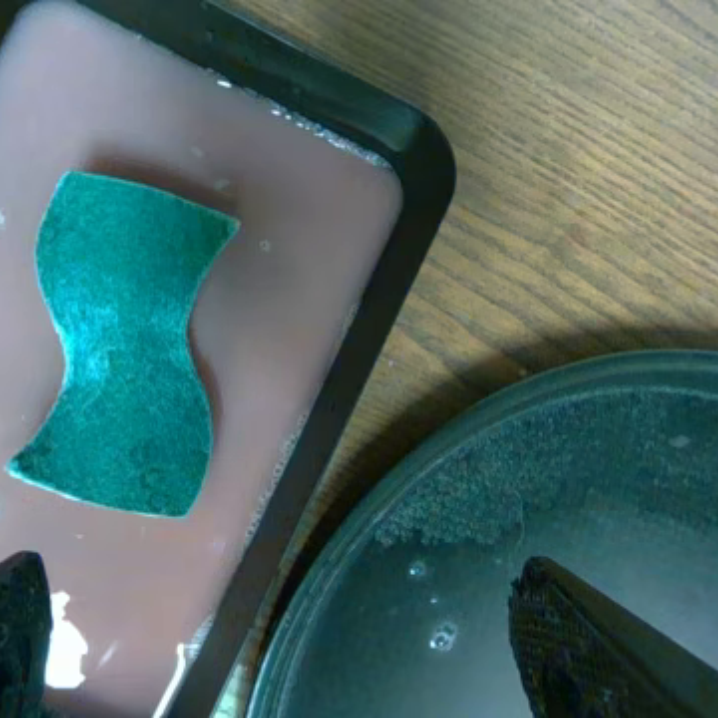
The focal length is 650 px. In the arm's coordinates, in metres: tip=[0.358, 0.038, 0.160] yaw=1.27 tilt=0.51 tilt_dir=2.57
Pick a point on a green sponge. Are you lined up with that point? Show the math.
Green sponge: pixel (132, 242)
Where the gripper would land: (219, 457)
Offset right in the image ≈ -0.033 m
Offset up in the image ≈ 0.079 m
Image right, in the arm's axes = (cos(yaw), sin(yaw)) = (cos(1.27), sin(1.27)) = (0.296, 0.955)
Image up, in the arm's axes = (-sin(yaw), cos(yaw)) = (-0.955, 0.296)
Move = offset right · image right + offset up · image up = -0.033 · (0.296, 0.955) + 0.079 · (-0.955, 0.296) = (-0.085, -0.008) m
Target = tip + move = (0.358, 0.038) + (-0.085, -0.008) = (0.273, 0.030) m
Distance to move = √((-0.085)² + (-0.008)²) = 0.085 m
Lined up (within 0.02 m)? 0.085 ≥ 0.02, so no
